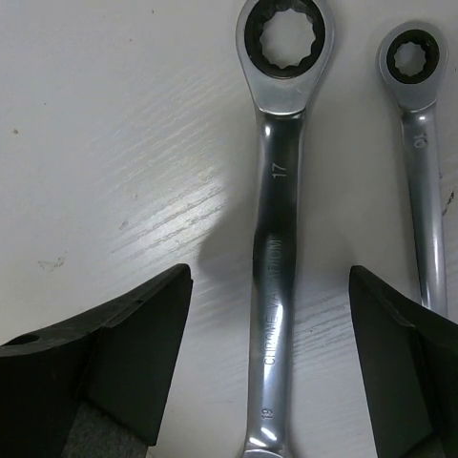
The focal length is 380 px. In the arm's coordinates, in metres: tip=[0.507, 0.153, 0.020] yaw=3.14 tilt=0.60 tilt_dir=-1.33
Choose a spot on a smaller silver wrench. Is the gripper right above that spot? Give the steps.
Smaller silver wrench: at (426, 192)
Going straight down, the gripper lands at: (268, 274)
Gap right in the image: about 0.057 m
Gap up in the image: about 0.034 m
Image right, in the arm's axes = (cos(yaw), sin(yaw)) = (cos(3.14), sin(3.14)) = (-1.000, 0.002)
Image up, in the arm's axes = (-sin(yaw), cos(yaw)) = (-0.002, -1.000)
Move = gap right * image right + gap up * image up = 0.057 * (-1.000, 0.002) + 0.034 * (-0.002, -1.000) = (-0.057, -0.034) m
Goal = tip + move = (0.507, 0.153) + (-0.057, -0.034) = (0.450, 0.119) m
Distance to move = sqrt((-0.057)^2 + (-0.034)^2) = 0.066 m
Lined up (within 0.02 m)? 0.066 >= 0.02, so no
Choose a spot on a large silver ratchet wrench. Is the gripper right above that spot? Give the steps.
Large silver ratchet wrench: at (277, 248)
Going straight down, the gripper lands at: (268, 274)
Gap right in the image: about 0.004 m
Gap up in the image: about 0.011 m
Image right, in the arm's axes = (cos(yaw), sin(yaw)) = (cos(3.14), sin(3.14)) = (-1.000, 0.002)
Image up, in the arm's axes = (-sin(yaw), cos(yaw)) = (-0.002, -1.000)
Move = gap right * image right + gap up * image up = 0.004 * (-1.000, 0.002) + 0.011 * (-0.002, -1.000) = (-0.004, -0.011) m
Goal = tip + move = (0.507, 0.153) + (-0.004, -0.011) = (0.503, 0.142) m
Distance to move = sqrt((-0.004)^2 + (-0.011)^2) = 0.012 m
Lined up (within 0.02 m)? 0.012 < 0.02, so yes
